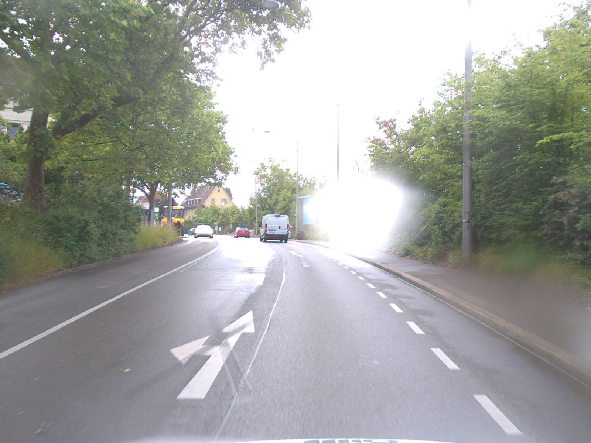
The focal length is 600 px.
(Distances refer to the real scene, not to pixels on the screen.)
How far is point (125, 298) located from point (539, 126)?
9606 mm

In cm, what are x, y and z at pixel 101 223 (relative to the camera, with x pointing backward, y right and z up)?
(-2223, -714, -5)

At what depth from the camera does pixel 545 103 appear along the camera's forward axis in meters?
13.2

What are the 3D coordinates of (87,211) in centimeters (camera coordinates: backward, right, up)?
(-2011, -689, 32)

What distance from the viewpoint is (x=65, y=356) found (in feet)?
22.1

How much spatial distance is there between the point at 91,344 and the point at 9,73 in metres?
6.85

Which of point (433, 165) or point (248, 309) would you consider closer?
point (248, 309)

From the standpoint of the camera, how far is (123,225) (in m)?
24.5

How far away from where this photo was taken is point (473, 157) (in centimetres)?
1733

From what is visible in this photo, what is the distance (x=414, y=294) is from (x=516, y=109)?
5.71 metres

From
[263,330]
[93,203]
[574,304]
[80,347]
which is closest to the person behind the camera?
[80,347]

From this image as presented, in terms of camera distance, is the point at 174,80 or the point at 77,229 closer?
the point at 77,229

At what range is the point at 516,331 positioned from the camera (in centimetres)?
798

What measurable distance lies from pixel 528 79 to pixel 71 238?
14.2m

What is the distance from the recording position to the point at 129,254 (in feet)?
83.1

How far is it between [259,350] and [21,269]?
10546mm

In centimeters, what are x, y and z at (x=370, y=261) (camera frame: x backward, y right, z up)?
(-2315, 291, -149)

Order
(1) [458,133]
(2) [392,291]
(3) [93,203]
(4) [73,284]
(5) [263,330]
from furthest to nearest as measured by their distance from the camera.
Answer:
(3) [93,203] > (1) [458,133] > (4) [73,284] > (2) [392,291] > (5) [263,330]

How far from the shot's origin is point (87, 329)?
8.42 metres

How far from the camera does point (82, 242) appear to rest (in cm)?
1945

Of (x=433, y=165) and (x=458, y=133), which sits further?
(x=433, y=165)

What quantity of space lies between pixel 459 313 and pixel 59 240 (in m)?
13.6

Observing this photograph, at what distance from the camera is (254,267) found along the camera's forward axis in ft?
62.9
